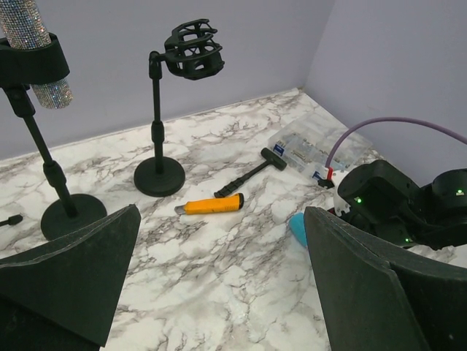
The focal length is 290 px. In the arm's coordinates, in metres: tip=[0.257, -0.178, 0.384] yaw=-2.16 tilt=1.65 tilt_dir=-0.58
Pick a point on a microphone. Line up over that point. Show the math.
Microphone: pixel (22, 23)
Where the gripper would land: below the image
Offset right in the image: about -0.211 m
Offset up in the image: about 0.224 m
Image right, in the arm's axes = (cos(yaw), sin(yaw)) = (cos(-2.16), sin(-2.16)) = (-0.556, -0.831)
Image up, in the arm's axes = (-sin(yaw), cos(yaw)) = (0.831, -0.556)
Move = offset right * image right + offset up * image up = -0.211 * (-0.556, -0.831) + 0.224 * (0.831, -0.556) = (0.303, 0.051) m
Target = tip + move = (0.257, -0.178) + (0.303, 0.051) = (0.560, -0.127) m
Distance to move = sqrt(0.303^2 + 0.051^2) = 0.307 m
Lined up to begin with (within 0.02 m)? 0.307 >= 0.02, so no
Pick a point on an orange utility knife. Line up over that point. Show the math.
Orange utility knife: pixel (234, 202)
Where the gripper would land: below the image
Offset right in the image: about 0.056 m
Offset up in the image: about 0.287 m
Image right, in the arm's axes = (cos(yaw), sin(yaw)) = (cos(-2.16), sin(-2.16)) = (-0.556, -0.831)
Image up, in the arm's axes = (-sin(yaw), cos(yaw)) = (0.831, -0.556)
Move = offset right * image right + offset up * image up = 0.056 * (-0.556, -0.831) + 0.287 * (0.831, -0.556) = (0.207, -0.206) m
Target = tip + move = (0.257, -0.178) + (0.207, -0.206) = (0.464, -0.384) m
Distance to move = sqrt(0.207^2 + (-0.206)^2) = 0.292 m
Lined up to begin with (within 0.02 m)? 0.292 >= 0.02, so no
